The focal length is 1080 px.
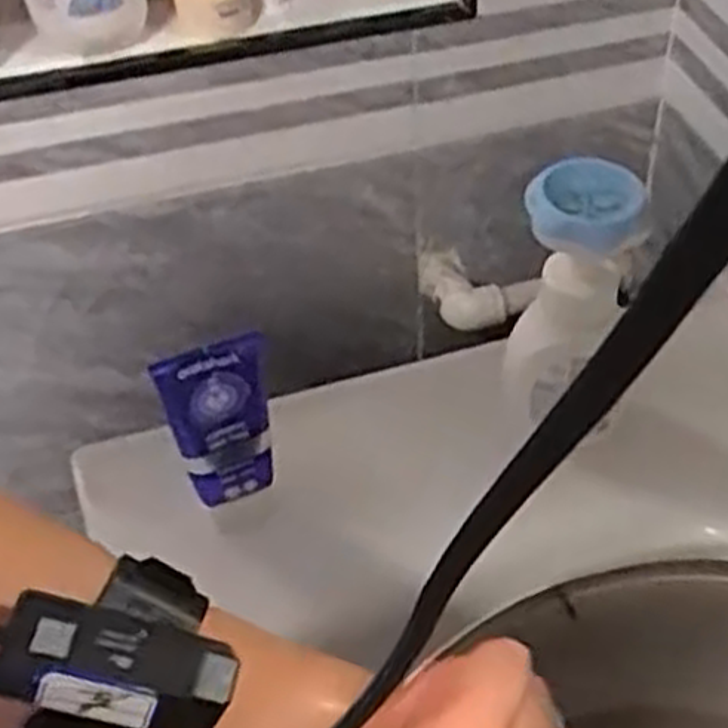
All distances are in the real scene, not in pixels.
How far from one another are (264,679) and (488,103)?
0.592 meters

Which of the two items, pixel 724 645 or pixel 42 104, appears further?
pixel 42 104

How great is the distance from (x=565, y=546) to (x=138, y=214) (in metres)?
0.388

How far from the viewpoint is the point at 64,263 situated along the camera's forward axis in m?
0.837

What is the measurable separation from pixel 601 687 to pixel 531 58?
49.6 centimetres

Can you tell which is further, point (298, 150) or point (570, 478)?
point (298, 150)

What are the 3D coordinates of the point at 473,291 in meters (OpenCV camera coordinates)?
(0.093, -0.060, 0.912)

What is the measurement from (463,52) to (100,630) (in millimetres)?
595

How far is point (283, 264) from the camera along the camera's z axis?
900 millimetres

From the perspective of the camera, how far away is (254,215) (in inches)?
33.88

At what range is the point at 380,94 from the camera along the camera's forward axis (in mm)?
828

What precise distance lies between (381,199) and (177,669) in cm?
58.4

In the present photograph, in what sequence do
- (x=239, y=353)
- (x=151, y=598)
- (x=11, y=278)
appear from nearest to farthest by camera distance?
(x=151, y=598)
(x=239, y=353)
(x=11, y=278)

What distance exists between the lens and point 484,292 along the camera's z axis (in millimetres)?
905

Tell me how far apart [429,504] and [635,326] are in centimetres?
55.6

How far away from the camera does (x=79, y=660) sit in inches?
13.44

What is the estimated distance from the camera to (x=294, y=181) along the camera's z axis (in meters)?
0.853

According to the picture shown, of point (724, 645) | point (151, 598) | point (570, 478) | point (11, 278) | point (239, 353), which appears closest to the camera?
point (151, 598)

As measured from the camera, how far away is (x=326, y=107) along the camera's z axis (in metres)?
0.823

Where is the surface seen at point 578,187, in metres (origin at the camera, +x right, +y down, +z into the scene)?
(0.125, -0.101, 0.624)

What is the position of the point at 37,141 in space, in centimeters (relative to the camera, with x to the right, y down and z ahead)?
(-20.8, -14.2, 76.6)

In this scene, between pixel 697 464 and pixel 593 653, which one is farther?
pixel 697 464

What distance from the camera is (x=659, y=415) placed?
2.533 ft
